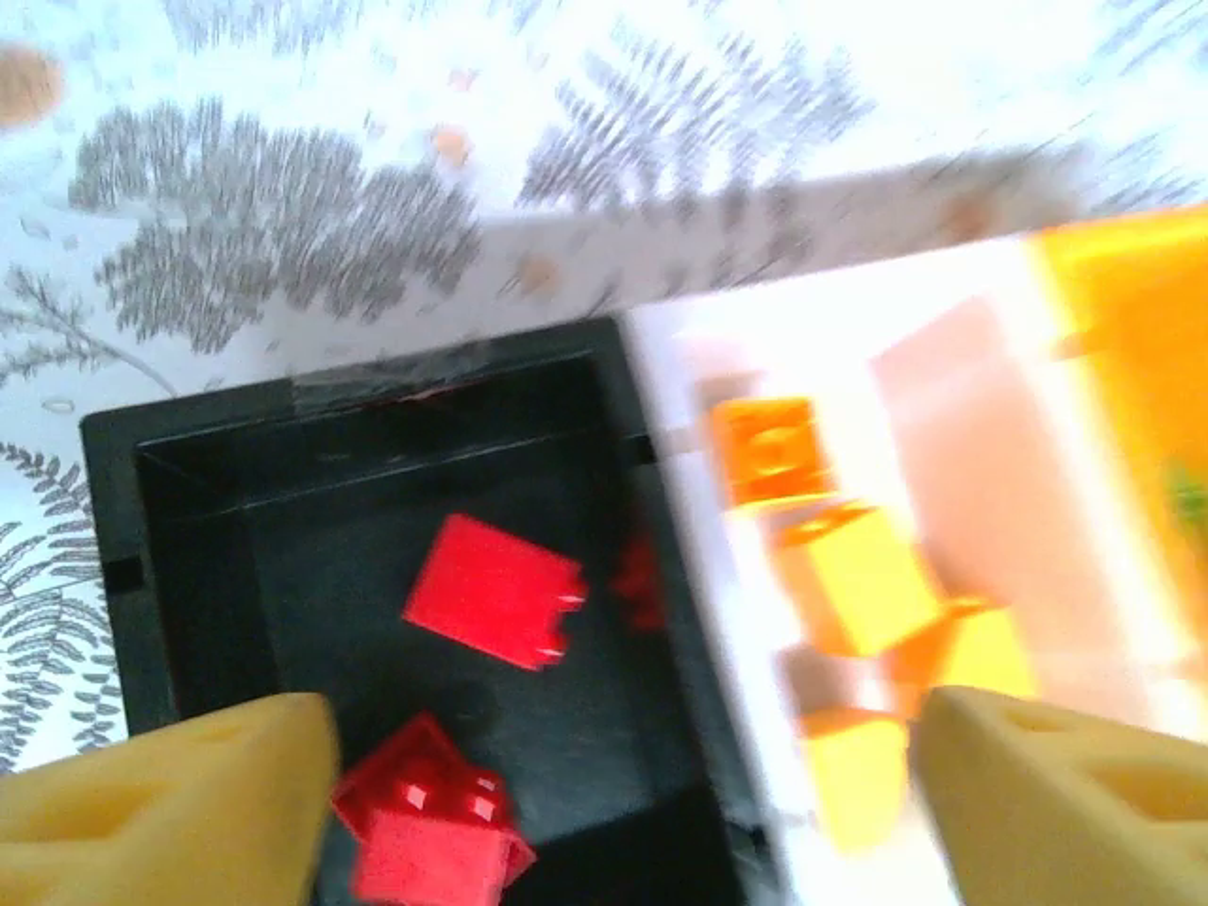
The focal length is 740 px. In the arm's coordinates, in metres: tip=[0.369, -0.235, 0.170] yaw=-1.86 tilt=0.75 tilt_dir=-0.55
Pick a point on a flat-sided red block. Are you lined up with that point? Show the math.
Flat-sided red block: at (497, 593)
Where the gripper would land, going straight down: (517, 685)
Gap right in the picture ≈ -0.009 m
Gap up in the picture ≈ 0.026 m
Picture right, in the arm's axes = (cos(yaw), sin(yaw)) = (cos(-1.86), sin(-1.86)) = (-0.285, -0.958)
Picture up, in the arm's axes = (-sin(yaw), cos(yaw)) = (0.958, -0.285)
Move = gap right × picture right + gap up × picture up = -0.009 × (-0.285, -0.958) + 0.026 × (0.958, -0.285) = (0.027, 0.001) m
New position = tip + move = (0.369, -0.235) + (0.027, 0.001) = (0.396, -0.234) m
Length of the move = √(0.027² + 0.001²) = 0.027 m
Lined up (within 0.02 m)? 0.027 ≥ 0.02, so no
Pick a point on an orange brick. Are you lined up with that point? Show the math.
Orange brick: at (861, 589)
Where the gripper would land, going straight down: (517, 685)
Gap right in the picture ≈ 0.101 m
Gap up in the picture ≈ 0.027 m
Picture right, in the arm's axes = (cos(yaw), sin(yaw)) = (cos(-1.86), sin(-1.86)) = (-0.285, -0.958)
Picture up, in the arm's axes = (-sin(yaw), cos(yaw)) = (0.958, -0.285)
Move = gap right × picture right + gap up × picture up = 0.101 × (-0.285, -0.958) + 0.027 × (0.958, -0.285) = (-0.003, -0.104) m
New position = tip + move = (0.369, -0.235) + (-0.003, -0.104) = (0.366, -0.339) m
Length of the move = √((-0.003)² + (-0.104)²) = 0.104 m
Lined up (within 0.02 m)? 0.104 ≥ 0.02, so no
